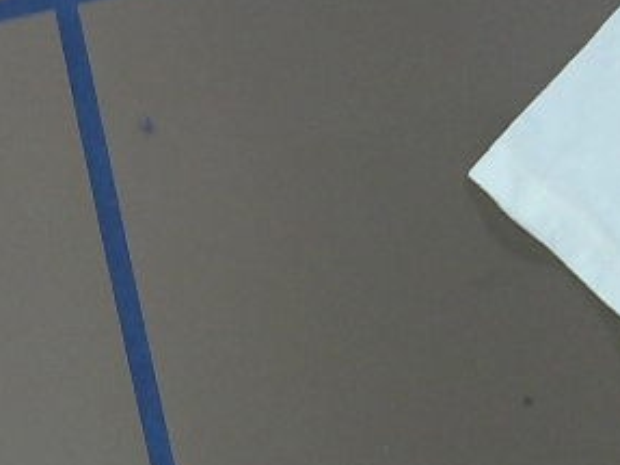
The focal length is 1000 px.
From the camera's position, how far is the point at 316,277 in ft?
1.384

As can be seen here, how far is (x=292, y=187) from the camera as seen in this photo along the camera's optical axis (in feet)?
1.382

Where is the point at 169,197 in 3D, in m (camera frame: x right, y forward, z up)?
(-0.059, 0.418, 0.014)

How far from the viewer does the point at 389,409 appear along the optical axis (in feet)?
1.390

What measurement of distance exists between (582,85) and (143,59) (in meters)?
0.183

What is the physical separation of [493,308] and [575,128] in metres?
0.082

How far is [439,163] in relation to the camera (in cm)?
42.5

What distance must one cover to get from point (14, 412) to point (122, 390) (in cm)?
4.6

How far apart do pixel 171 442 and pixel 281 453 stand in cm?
4.6

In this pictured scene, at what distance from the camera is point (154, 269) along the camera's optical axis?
1.370ft

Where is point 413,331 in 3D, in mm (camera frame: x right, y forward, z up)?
(42, 424, -41)

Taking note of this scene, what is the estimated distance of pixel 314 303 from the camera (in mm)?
422

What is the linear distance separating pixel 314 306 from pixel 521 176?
101 mm

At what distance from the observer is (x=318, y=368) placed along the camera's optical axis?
42.2 centimetres

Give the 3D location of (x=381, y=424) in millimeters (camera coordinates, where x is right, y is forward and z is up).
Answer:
(29, 423, -79)

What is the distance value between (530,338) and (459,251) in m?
0.046

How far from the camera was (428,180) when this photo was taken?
42.5cm

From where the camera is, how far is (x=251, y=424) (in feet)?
1.378
